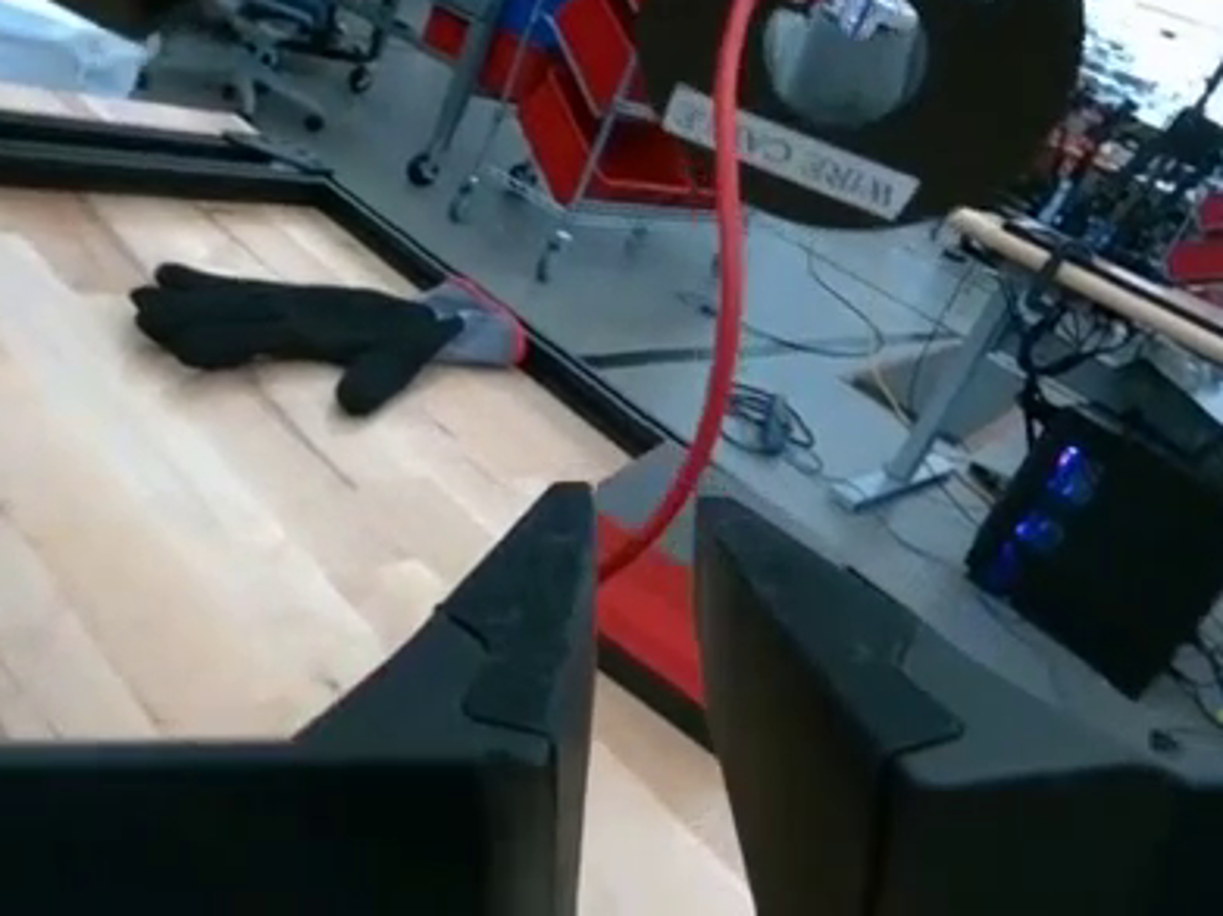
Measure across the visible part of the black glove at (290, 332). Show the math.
True size: about 14.5 cm
Edge pixels: (136, 290), (423, 368)
Size in pixels = sqrt((423 - 136)^2 + (368 - 290)^2) = 297 px
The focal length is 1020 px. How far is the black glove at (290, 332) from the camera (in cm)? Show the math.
Depth = focal length * true size / size in pixels = 1020 * 14.5 / 297 = 49.8 cm
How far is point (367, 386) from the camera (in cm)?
49.5
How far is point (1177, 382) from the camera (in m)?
2.33
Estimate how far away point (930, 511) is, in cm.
273.6
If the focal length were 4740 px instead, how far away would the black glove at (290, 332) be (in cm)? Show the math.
Depth = focal length * true size / size in pixels = 4740 * 14.5 / 297 = 231.4 cm
